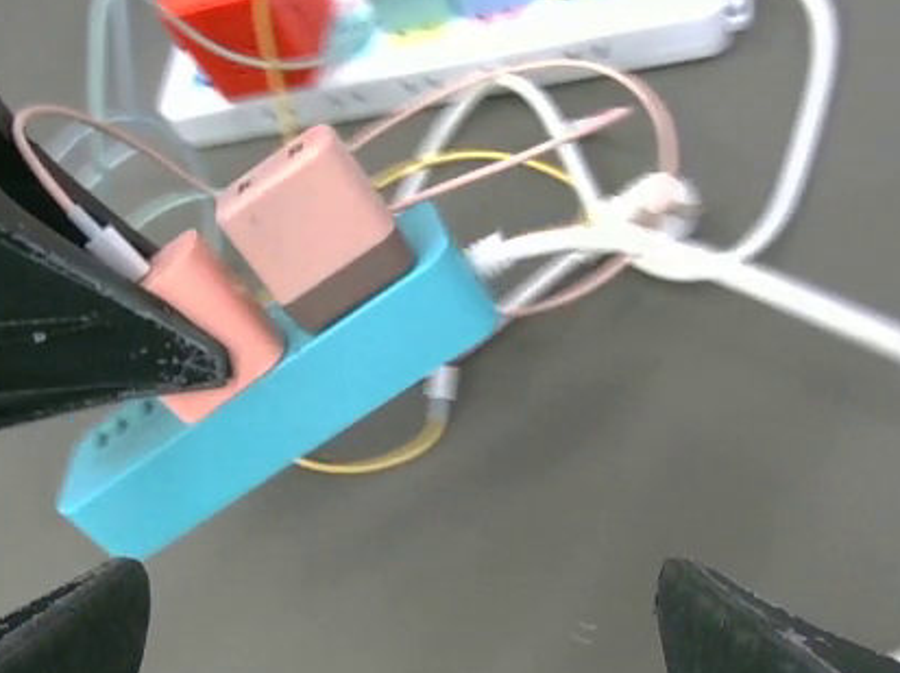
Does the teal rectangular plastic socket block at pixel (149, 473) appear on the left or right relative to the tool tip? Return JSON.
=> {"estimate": "left"}
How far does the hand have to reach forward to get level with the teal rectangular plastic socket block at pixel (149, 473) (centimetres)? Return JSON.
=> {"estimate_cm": 9.2}
